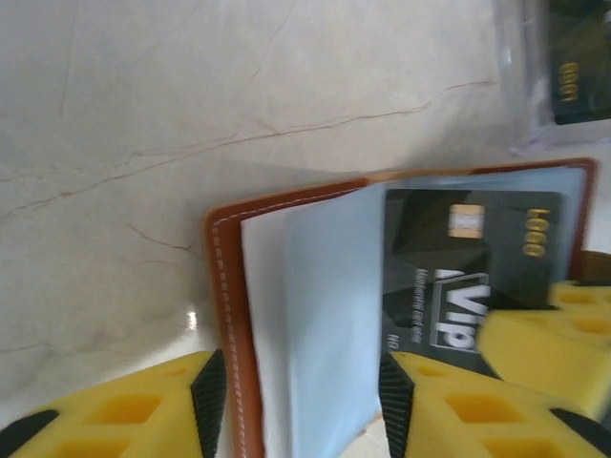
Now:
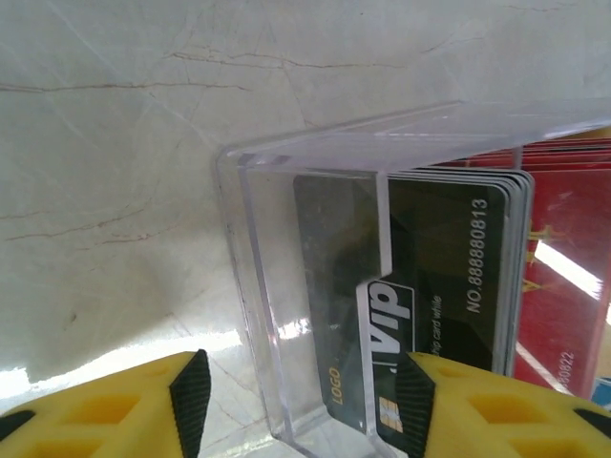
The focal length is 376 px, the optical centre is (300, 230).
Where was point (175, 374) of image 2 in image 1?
on the gripper
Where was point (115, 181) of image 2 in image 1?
out of view
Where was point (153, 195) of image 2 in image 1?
out of view
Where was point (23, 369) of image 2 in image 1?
out of view
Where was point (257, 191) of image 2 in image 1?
out of view
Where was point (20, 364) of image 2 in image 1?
out of view
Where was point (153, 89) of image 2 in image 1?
out of view
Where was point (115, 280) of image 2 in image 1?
out of view
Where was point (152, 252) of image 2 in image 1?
out of view
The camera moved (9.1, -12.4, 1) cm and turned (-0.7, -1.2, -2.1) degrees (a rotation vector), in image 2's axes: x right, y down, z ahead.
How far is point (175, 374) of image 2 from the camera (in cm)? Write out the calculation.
In image 1: it moves with the camera, so can't triangulate
Estimated depth ≈ 7.5 cm
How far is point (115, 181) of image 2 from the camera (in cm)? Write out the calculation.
In image 1: out of view, so can't triangulate
Estimated depth ≈ 8.9 cm
